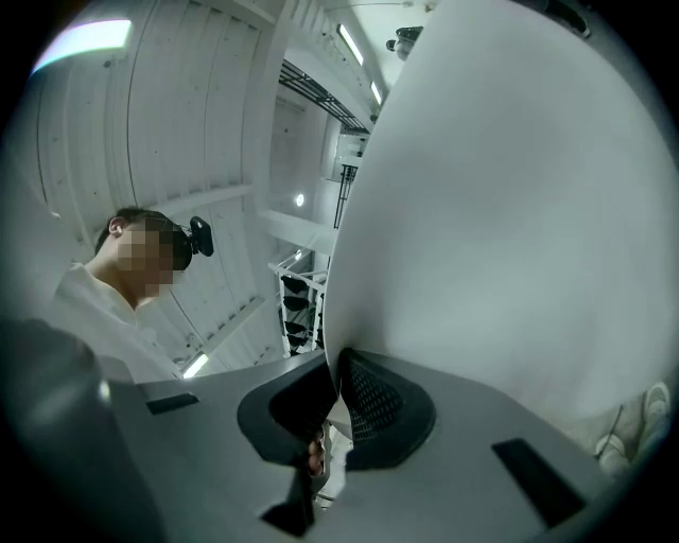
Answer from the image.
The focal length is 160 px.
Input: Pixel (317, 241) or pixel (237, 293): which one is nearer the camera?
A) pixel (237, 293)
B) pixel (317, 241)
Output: B
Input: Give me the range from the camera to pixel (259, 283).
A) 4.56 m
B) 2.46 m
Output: B
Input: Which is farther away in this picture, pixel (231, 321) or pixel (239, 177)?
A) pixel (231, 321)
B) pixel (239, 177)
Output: A
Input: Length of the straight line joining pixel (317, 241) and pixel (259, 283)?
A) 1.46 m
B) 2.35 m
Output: A
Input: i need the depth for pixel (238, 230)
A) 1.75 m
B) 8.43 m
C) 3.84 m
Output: A
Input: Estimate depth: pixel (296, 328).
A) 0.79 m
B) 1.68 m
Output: B
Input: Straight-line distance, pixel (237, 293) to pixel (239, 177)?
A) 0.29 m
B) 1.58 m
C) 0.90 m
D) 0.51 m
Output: B
